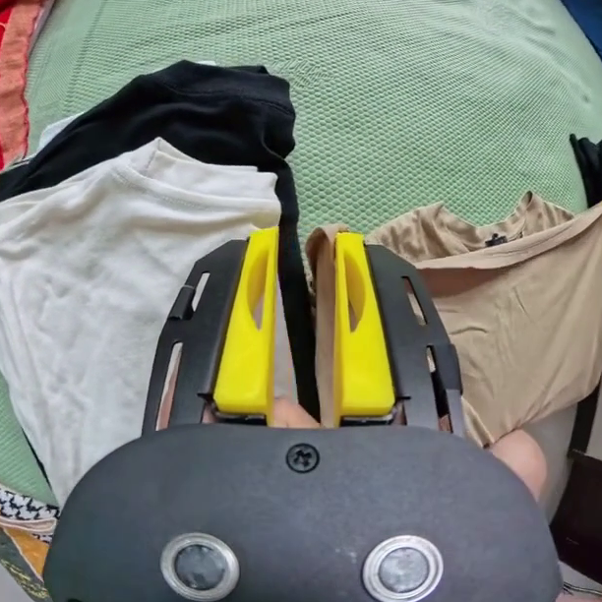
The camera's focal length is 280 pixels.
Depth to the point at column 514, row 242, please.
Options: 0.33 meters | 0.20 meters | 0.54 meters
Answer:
0.33 meters
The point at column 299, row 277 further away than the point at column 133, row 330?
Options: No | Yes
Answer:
Yes
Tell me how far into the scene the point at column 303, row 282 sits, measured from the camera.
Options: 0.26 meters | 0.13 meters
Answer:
0.26 meters
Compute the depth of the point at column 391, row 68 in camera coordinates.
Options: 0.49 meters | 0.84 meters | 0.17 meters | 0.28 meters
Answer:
0.28 meters
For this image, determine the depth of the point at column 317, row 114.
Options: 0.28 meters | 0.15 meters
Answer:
0.28 meters
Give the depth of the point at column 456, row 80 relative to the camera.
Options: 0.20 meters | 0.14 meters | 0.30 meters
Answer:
0.30 meters
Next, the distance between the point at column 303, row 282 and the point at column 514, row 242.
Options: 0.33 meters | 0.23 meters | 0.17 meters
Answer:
0.33 meters
